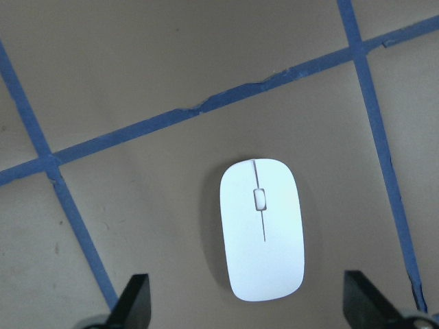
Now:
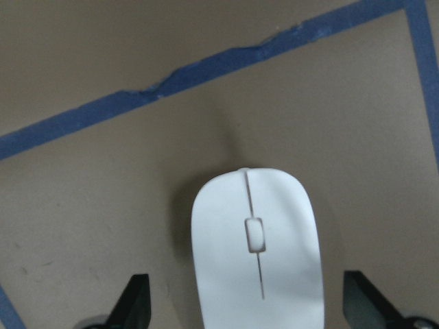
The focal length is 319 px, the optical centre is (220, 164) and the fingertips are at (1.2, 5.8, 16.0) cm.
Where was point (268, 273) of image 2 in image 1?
[268, 224]
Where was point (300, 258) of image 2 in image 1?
[288, 216]
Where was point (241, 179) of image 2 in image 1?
[251, 165]
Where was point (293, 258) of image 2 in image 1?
[283, 215]
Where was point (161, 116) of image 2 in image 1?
[201, 124]
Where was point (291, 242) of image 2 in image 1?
[282, 205]
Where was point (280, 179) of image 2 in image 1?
[276, 165]
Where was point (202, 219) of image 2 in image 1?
[226, 189]
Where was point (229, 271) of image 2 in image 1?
[243, 222]
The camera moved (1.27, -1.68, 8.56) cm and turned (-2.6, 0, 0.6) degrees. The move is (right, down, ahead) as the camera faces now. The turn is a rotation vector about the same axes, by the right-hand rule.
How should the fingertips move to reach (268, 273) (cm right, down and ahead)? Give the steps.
In image 1: (268, 224)
Lens distortion: small
Corrected for the turn = (268, 224) rotated by (2.6, 0, -0.6) degrees = (268, 209)
Disparity in y = 209 - 273 = -64 px
Pixels from centre = 209 - 164 = 45 px
Depth = (focal length × move down - pixels from centre × move ahead) / disparity = (319 × (-1.68) - 45 × 8.56) / (-64) = (-535.92 - 385.2) / (-64) = -921.12 / (-64) = 14.4 cm
Right of the camera = (x - centre x) × depth / focal length = (268 - 220) × 14.4 / 319 = 2.2 cm
Down from the camera = (y - centre y) × depth / focal length = (273 - 164) × 14.4 / 319 = 4.9 cm
Offset = (right, down, depth) - fingertips = (2.2, 4.9, 14.4) - (1.2, 5.8, 16.0) = (1.0, -0.9, -1.6) cm
Between the fingers? yes
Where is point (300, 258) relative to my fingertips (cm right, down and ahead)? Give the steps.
In image 1: (288, 216)
Lens distortion: small
Corrected for the turn = (288, 216) rotated by (2.6, 0, -0.6) degrees = (288, 201)
Disparity in y = 201 - 258 = -57 px
Pixels from centre = 201 - 164 = 37 px
Depth = (focal length × move down - pixels from centre × move ahead) / disparity = (319 × (-1.68) - 37 × 8.56) / (-57) = (-535.92 - 316.72) / (-57) = -852.64 / (-57) = 15.0 cm
Right of the camera = (x - centre x) × depth / focal length = (300 - 220) × 15.0 / 319 = 3.8 cm
Down from the camera = (y - centre y) × depth / focal length = (258 - 164) × 15.0 / 319 = 4.4 cm
Offset = (right, down, depth) - fingertips = (3.8, 4.4, 15.0) - (1.2, 5.8, 16.0) = (2.6, -1.4, -1.0) cm
Between the fingers? maybe
